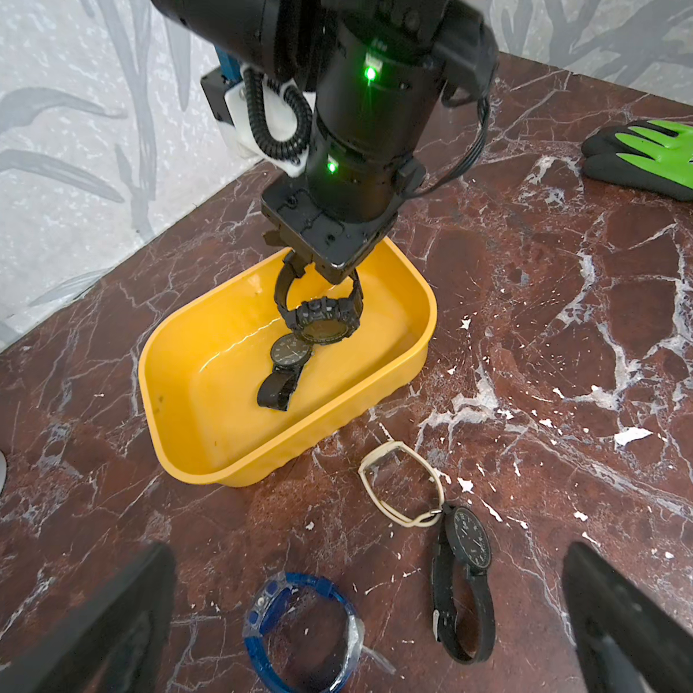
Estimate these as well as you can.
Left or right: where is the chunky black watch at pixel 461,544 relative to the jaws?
It's right for the chunky black watch at pixel 461,544.

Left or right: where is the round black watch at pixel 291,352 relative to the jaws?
It's left for the round black watch at pixel 291,352.

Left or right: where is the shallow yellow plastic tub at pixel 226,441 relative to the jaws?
It's left for the shallow yellow plastic tub at pixel 226,441.

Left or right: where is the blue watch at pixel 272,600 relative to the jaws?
It's left for the blue watch at pixel 272,600.

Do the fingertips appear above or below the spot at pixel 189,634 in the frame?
The fingertips appear above the spot at pixel 189,634 in the frame.

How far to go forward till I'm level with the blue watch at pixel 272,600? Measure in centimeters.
About 9.8cm.

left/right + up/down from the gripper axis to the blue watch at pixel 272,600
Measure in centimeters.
The in-plane displacement from the gripper axis to the blue watch at pixel 272,600 amounts to 6.7cm left and 17.4cm down.

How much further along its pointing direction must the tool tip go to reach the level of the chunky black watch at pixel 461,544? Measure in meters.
0.109m forward.

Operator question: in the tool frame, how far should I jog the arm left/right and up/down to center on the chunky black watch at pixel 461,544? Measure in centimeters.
The alignment correction needed for the chunky black watch at pixel 461,544 in gripper coordinates is 5.8cm right and 13.6cm down.

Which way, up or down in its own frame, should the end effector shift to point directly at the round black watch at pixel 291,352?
To aim directly at the round black watch at pixel 291,352, the end effector must shift, in its own frame, down.

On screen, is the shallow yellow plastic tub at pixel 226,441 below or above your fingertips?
In the camera image, the shallow yellow plastic tub at pixel 226,441 is above the fingertips.

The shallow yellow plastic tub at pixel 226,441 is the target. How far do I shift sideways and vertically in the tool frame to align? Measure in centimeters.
The in-plane displacement from the gripper axis to the shallow yellow plastic tub at pixel 226,441 amounts to 13.3cm left and 14.6cm down.

